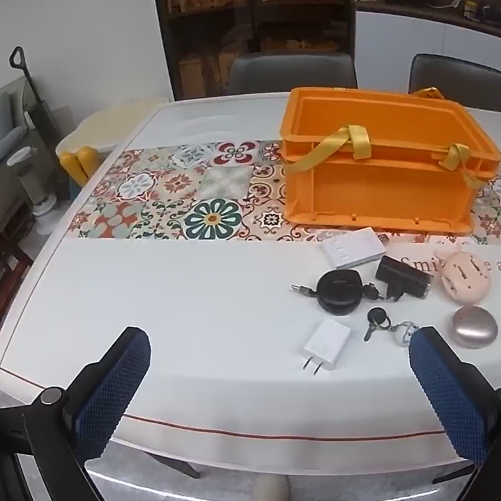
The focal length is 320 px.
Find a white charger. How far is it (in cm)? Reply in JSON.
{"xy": [327, 343], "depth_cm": 31.2}
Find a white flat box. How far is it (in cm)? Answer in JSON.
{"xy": [352, 248], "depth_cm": 40.8}
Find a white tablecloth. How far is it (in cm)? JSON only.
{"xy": [191, 302], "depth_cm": 38.1}
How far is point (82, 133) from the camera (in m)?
1.413
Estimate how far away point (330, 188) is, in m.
0.417
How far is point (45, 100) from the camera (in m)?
1.588
